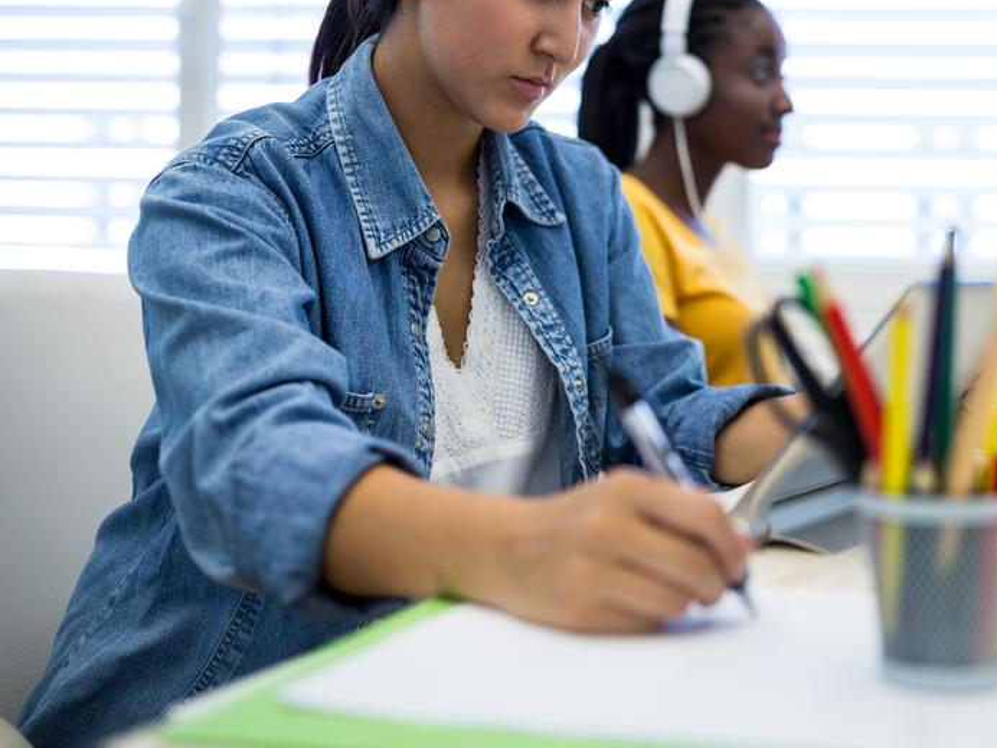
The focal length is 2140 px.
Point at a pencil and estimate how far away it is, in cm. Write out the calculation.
Position in the image: (941, 365)
Edges: (935, 472), (951, 229)
Size in pixels = √((951 - 935)² + (472 - 229)²) = 244 px
Actual size ≈ 10.7 cm
Distance from the camera = focal length · actual size / size in pixels = 2140 · 10.7 / 244 = 93.8 cm
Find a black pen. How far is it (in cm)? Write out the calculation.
Position in the image: (659, 448)
Edges: (611, 371), (755, 613)
Size in pixels = √((755 - 611)² + (613 - 371)²) = 282 px
Actual size ≈ 13.8 cm
Distance from the camera = focal length · actual size / size in pixels = 2140 · 13.8 / 282 = 104.7 cm
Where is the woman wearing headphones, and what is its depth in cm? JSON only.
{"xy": [705, 136], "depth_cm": 251.4}
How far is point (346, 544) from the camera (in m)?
1.09
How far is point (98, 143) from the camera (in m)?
3.30
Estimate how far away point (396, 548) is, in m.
1.07
